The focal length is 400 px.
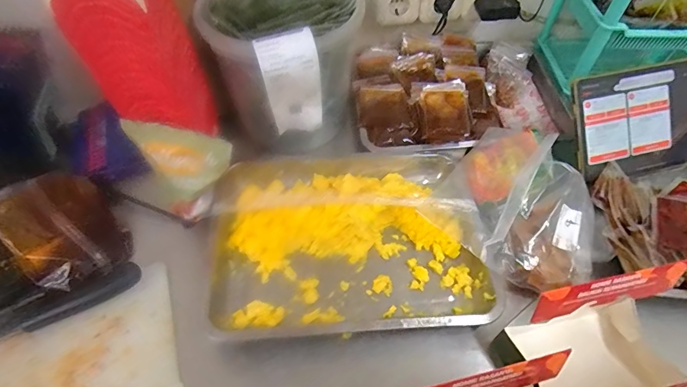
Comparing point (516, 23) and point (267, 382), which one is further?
point (516, 23)

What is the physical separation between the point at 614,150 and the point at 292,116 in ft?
1.707

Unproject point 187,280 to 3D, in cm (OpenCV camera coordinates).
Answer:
(-22.5, 12.5, 57.8)

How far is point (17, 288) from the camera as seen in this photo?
550 mm

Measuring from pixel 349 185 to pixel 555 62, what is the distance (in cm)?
56.9

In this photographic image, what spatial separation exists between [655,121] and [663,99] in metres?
0.036

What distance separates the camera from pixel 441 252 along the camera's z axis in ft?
2.008

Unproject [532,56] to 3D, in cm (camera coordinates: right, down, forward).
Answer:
(39.4, -28.5, 83.8)

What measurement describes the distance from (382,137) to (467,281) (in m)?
0.281

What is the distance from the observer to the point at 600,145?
24.99 inches

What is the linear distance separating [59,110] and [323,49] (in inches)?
22.37

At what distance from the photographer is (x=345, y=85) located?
701 millimetres

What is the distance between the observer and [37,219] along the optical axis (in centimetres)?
55.1

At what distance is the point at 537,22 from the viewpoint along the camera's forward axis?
85.3cm

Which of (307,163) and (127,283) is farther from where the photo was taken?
(307,163)

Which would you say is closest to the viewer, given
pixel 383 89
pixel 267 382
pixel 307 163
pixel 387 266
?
pixel 267 382

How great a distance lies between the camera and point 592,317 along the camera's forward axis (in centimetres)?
56.0

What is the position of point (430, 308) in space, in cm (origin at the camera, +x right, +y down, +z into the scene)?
(12.3, 16.2, 56.5)

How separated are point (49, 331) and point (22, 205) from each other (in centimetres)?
17.4

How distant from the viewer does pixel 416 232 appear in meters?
0.619

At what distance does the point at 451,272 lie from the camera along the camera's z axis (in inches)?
23.19

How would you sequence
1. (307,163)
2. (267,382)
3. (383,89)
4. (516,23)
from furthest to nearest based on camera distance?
(516,23) > (383,89) > (307,163) > (267,382)

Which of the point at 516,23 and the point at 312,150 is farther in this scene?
the point at 516,23
